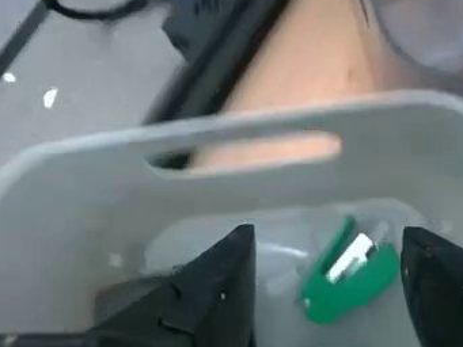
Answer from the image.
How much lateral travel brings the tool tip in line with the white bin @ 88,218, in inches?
Left by 3 inches
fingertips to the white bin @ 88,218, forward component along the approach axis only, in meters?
Approximately 0.04 meters
